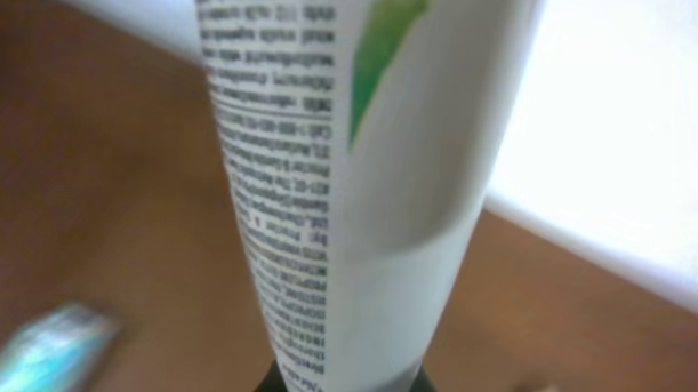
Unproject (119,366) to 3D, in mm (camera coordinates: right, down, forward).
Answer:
(-211, 157, 336)

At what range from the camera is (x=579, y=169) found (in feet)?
1.188

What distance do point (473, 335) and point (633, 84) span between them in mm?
266

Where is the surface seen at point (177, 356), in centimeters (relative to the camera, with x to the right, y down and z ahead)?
(-16.1, 15.1, 34.6)

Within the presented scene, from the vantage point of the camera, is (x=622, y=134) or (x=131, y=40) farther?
(x=131, y=40)

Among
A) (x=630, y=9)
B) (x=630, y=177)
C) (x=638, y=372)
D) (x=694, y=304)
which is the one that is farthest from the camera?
(x=694, y=304)

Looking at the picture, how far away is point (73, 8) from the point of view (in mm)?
538

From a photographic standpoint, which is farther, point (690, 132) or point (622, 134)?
point (622, 134)

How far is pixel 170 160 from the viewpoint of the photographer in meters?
0.440

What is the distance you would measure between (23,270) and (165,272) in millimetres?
138

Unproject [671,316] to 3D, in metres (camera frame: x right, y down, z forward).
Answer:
(0.363, 0.135, 0.418)

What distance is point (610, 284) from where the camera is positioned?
42.7 centimetres

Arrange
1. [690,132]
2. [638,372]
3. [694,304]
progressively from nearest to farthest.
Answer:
1. [690,132]
2. [638,372]
3. [694,304]

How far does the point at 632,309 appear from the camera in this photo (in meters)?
0.416

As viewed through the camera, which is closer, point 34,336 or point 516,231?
point 34,336

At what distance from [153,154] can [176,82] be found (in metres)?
0.116

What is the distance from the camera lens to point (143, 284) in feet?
1.219

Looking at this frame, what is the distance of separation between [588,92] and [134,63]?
0.539 meters

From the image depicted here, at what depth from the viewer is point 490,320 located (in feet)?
1.292

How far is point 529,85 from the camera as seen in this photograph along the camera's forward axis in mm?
319

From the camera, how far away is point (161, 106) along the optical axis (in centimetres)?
47.4

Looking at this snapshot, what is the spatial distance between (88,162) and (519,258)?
20.22 inches

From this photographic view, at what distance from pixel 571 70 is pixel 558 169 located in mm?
118
